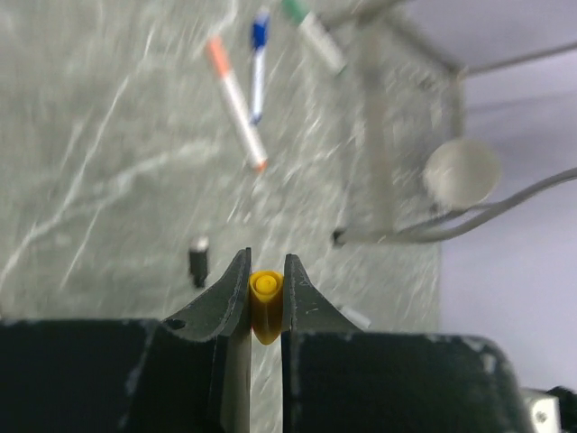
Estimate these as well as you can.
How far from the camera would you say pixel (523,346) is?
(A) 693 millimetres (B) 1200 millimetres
A
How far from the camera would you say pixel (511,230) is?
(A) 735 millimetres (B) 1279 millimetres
A
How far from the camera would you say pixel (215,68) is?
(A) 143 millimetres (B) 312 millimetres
B
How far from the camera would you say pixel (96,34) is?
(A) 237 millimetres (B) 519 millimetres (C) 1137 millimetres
A
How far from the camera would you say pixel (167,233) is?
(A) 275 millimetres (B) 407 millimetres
A
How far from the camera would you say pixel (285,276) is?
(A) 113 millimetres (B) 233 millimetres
A
